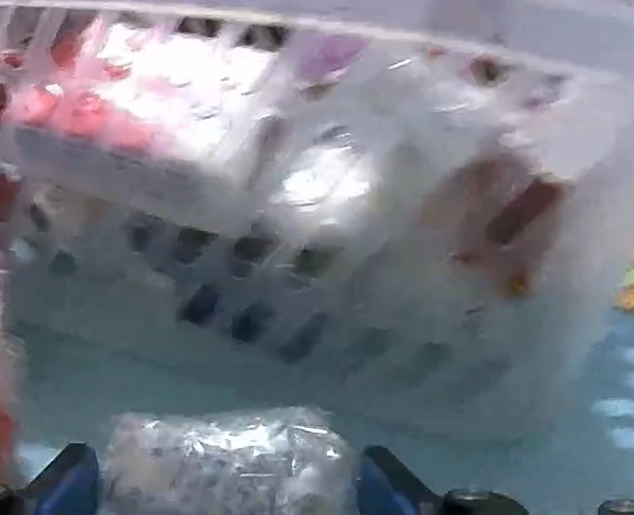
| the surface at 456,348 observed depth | 19.4 cm. |
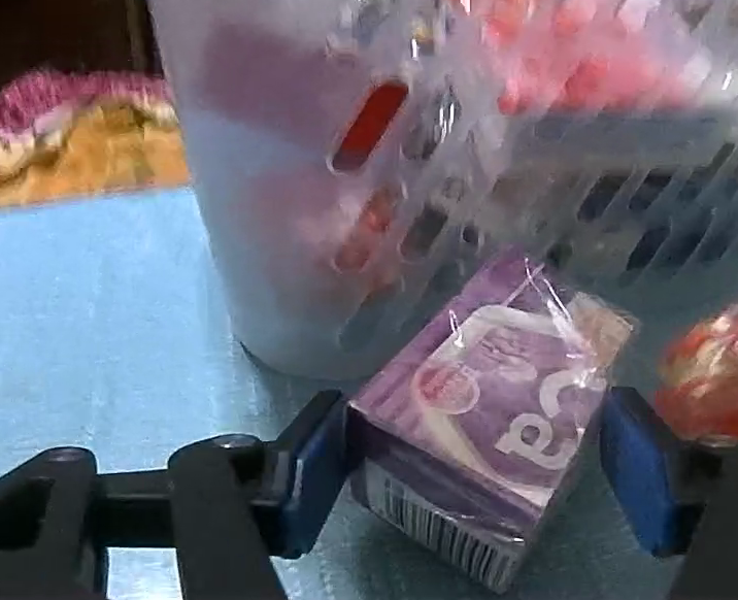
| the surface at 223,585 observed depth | 7.5 cm. |
